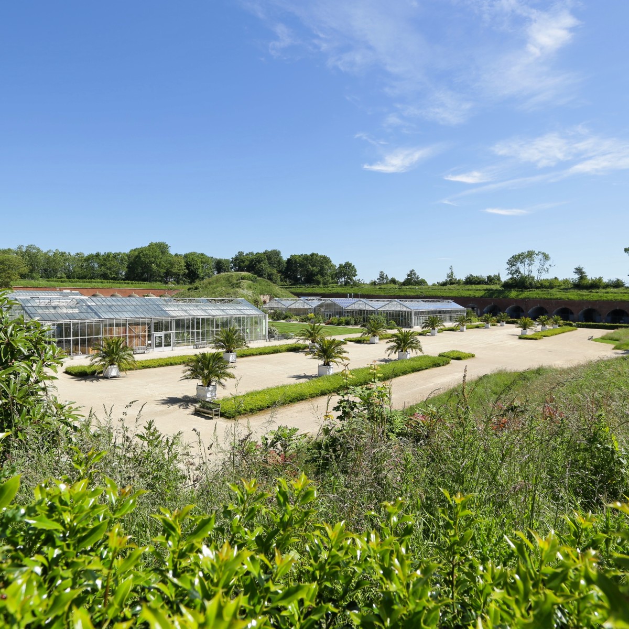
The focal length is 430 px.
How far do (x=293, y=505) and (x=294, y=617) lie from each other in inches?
36.7

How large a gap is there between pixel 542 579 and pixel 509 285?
240 ft

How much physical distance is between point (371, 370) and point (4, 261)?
66.8 m

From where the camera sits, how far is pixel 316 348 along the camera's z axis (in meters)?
20.0

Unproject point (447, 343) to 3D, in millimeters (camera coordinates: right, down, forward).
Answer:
(9490, 2040, 30797)

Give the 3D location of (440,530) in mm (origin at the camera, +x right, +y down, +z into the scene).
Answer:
(818, 1399, 2797)

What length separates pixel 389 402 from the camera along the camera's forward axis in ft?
22.7

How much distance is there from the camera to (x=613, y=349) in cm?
2541

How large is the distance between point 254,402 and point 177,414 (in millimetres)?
2227

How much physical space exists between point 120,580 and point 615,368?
14424 mm

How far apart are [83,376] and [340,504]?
56.8 ft

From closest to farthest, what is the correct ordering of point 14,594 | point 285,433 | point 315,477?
1. point 14,594
2. point 315,477
3. point 285,433

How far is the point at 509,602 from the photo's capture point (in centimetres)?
130

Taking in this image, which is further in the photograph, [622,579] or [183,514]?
[622,579]

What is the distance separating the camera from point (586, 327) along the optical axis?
44188mm

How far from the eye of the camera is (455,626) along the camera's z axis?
1624mm

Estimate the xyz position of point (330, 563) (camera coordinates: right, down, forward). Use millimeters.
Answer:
(64, 994, 1724)

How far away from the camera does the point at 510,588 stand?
1468 mm

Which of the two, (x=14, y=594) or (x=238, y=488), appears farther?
(x=238, y=488)

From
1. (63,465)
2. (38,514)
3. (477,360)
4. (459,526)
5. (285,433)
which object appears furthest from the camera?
(477,360)

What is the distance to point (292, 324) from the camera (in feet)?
145

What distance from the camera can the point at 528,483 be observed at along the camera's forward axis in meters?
3.48

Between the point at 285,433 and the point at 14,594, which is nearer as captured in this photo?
the point at 14,594
